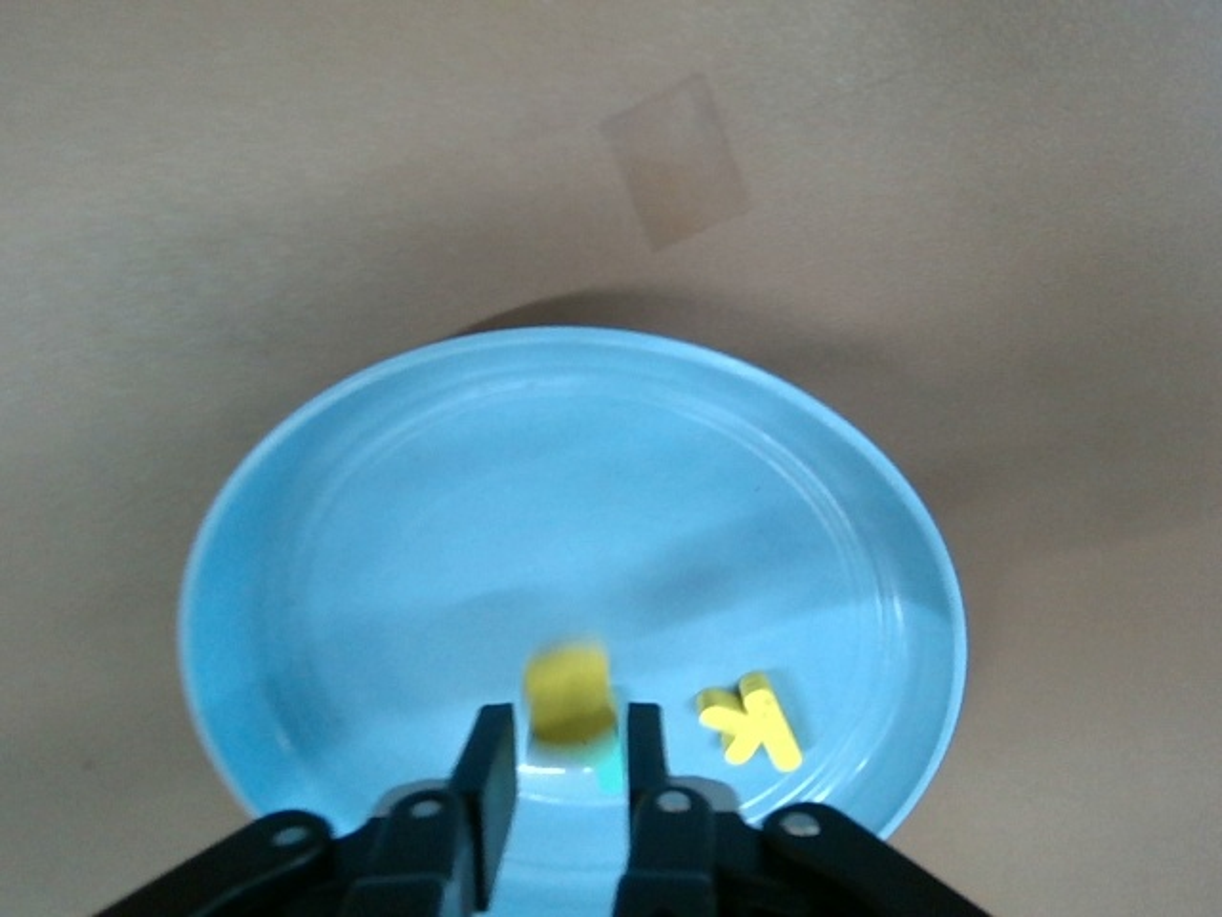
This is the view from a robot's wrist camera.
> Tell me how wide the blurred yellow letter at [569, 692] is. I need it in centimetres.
1.7 centimetres
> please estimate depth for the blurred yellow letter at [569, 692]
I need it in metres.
0.142 metres
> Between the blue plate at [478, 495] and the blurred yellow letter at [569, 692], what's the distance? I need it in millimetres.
62 millimetres
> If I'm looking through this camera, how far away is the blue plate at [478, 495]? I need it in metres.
0.186 metres
